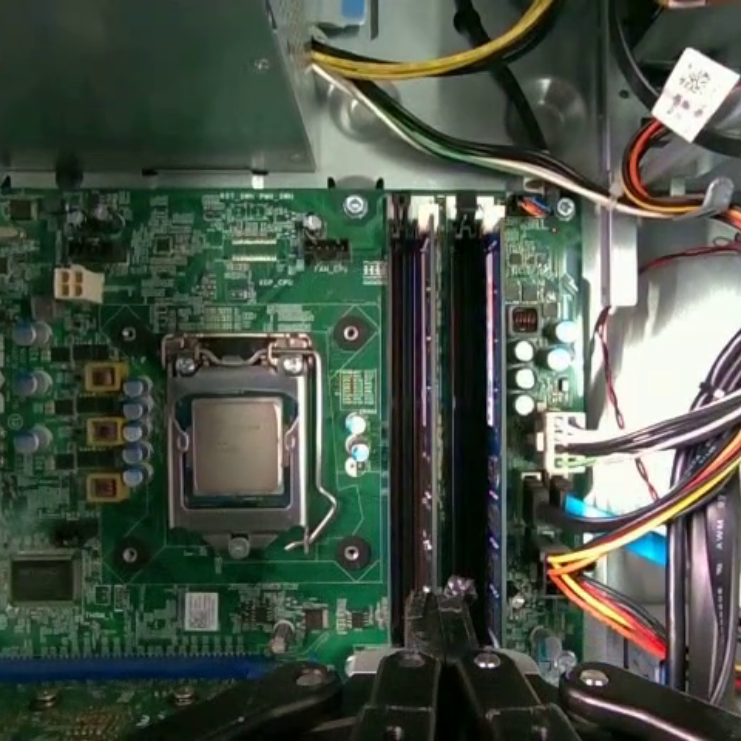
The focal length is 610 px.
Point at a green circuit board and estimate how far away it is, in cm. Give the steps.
Location: (64, 562)
Opposite edges: (148, 190), (148, 656)
Apparent size = 656 - 190 = 466 px
Physical size: about 15.9 cm
Depth = focal length * physical size / apparent size = 610 * 15.9 / 466 = 20.8 cm
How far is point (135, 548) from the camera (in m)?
0.21
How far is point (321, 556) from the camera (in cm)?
20.9
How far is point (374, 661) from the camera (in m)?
0.11
